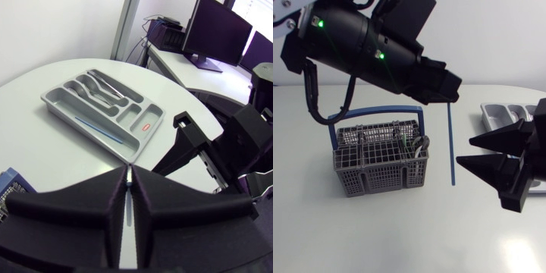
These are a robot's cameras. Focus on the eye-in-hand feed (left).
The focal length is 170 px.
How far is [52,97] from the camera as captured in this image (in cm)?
52.5

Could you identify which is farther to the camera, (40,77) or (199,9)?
(199,9)

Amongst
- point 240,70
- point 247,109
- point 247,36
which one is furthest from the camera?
point 240,70

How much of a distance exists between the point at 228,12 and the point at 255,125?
1.30m

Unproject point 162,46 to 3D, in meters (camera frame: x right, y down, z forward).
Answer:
(0.201, -0.681, 1.175)

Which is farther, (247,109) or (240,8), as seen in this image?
(240,8)

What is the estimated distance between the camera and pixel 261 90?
0.14 m

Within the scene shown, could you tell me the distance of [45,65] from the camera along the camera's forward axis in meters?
0.69

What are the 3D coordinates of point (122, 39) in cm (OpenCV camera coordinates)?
(-7.1, -51.4, 81.1)

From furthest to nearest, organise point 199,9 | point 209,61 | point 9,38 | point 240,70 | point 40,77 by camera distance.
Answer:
point 240,70 → point 209,61 → point 199,9 → point 40,77 → point 9,38

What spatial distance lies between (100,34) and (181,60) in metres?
0.63

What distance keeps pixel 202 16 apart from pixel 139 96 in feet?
2.63

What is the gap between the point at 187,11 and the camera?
150.4cm

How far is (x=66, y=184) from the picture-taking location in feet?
1.28

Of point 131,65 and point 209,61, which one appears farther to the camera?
point 209,61

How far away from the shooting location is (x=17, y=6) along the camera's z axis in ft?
1.24

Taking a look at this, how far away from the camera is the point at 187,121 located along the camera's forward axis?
0.21 meters

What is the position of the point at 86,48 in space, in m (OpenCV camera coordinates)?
(-0.307, -0.548, 0.938)

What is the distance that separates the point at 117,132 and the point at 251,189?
0.41 m

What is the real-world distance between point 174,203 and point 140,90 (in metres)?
0.74

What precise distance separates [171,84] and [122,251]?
31.08 inches

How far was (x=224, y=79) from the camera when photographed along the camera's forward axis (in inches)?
48.18

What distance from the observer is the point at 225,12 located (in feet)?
2.87
